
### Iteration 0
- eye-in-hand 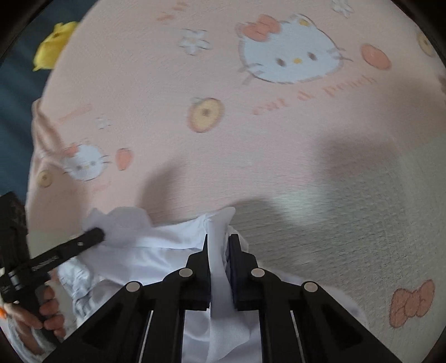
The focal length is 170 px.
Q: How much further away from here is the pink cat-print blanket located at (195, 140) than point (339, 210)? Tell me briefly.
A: My estimate is 0.141m.
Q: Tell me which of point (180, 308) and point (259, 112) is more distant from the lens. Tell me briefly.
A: Point (259, 112) is further away.
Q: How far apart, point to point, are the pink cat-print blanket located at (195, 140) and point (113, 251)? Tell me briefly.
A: Looks like 0.204m.
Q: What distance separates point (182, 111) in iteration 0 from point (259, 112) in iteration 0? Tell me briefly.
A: It comes to 0.139m.
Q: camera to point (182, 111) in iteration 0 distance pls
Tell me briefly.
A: Approximately 0.276m.

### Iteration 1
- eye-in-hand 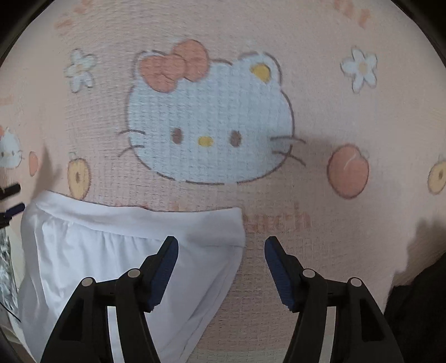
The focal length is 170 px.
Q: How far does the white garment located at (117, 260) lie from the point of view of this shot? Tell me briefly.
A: Around 0.158m.
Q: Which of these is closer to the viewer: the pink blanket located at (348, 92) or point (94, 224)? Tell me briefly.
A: The pink blanket located at (348, 92) is nearer.
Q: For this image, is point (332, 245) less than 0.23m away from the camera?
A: yes
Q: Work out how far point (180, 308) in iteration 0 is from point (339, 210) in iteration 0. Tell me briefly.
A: roughly 0.136m
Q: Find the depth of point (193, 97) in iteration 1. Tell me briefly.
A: 0.155m, roughly.
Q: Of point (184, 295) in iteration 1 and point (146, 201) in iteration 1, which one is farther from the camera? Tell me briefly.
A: Point (146, 201) in iteration 1 is the farther one.
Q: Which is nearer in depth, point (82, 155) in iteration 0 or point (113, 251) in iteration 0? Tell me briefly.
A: The nearer one is point (113, 251) in iteration 0.
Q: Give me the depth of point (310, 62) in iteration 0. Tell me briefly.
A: Point (310, 62) in iteration 0 sits about 0.187m away.
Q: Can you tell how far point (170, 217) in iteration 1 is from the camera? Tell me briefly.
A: The depth is 0.174m.
